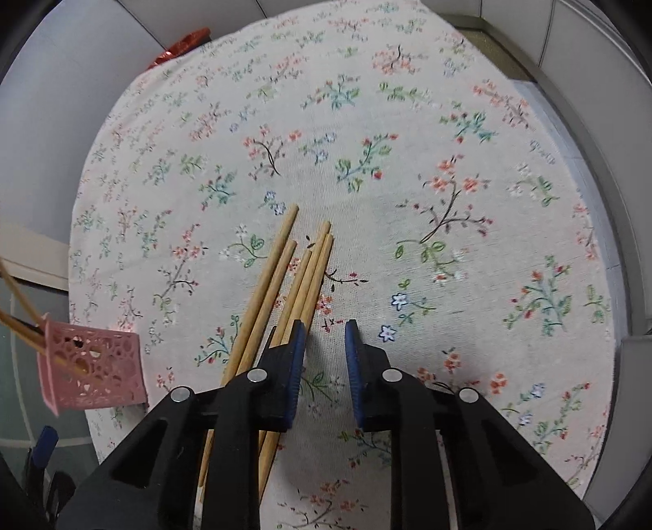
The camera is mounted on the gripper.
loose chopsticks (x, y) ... (278, 280)
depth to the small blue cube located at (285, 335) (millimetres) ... No small blue cube visible.
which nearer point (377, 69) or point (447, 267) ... point (447, 267)
